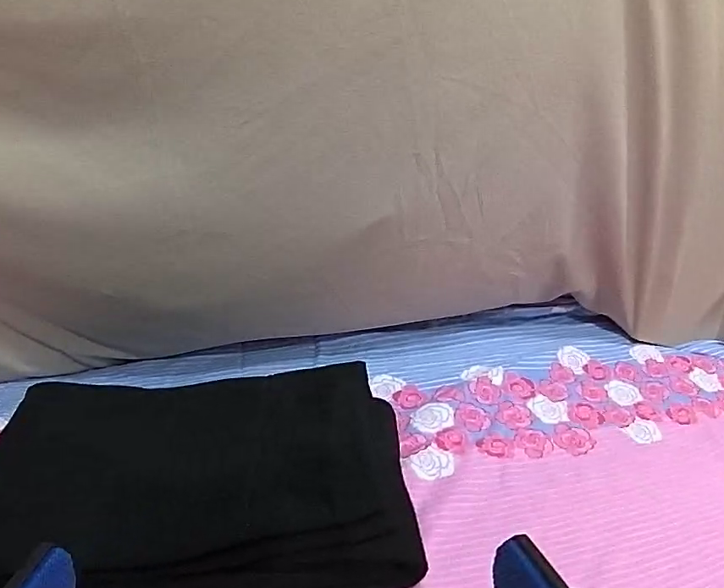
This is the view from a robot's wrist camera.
Input: Work out how far the pants at column 191, row 484 is from the camera's viewpoint. Use cm. Answer in JSON.
Output: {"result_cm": 28.0}
Input: Give me the depth of the surface at column 428, row 135. Use cm. Answer in JSON.
Output: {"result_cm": 38.0}
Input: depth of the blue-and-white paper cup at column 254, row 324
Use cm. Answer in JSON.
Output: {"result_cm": null}
